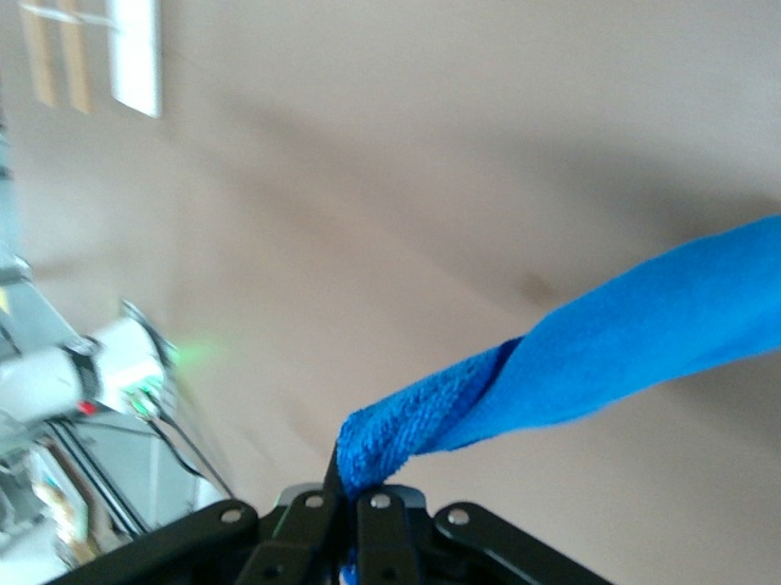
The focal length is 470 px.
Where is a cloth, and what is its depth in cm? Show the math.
Location: (698, 307)
Edges: (549, 313), (584, 415)
Size in the image = sqrt((584 - 549)^2 + (415 - 313)^2) = 108 px
Physical size ≈ 3.5 cm
Distance = focal length * physical size / size in the image = 470 * 3.5 / 108 = 15.2 cm
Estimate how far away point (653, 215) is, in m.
0.374
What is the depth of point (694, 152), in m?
0.348
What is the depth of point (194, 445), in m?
0.984
